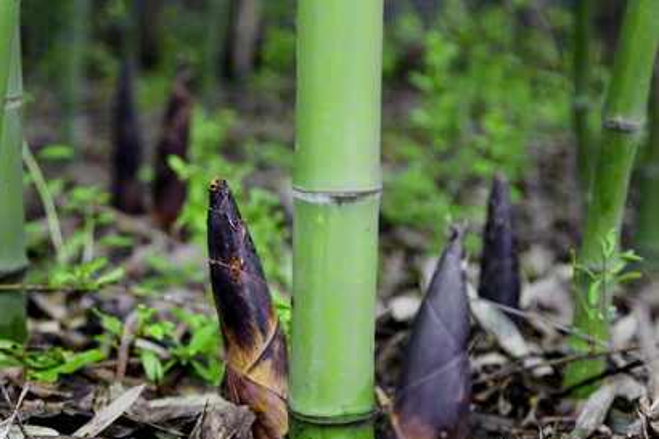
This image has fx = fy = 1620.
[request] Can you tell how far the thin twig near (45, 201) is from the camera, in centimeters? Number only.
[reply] 204.8
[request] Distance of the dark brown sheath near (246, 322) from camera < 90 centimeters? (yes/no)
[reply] No
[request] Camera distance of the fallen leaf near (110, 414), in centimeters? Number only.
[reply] 155.7
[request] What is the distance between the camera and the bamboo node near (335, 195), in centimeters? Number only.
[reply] 130.8
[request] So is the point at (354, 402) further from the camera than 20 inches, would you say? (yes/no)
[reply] Yes
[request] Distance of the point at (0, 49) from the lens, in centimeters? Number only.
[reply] 137.9
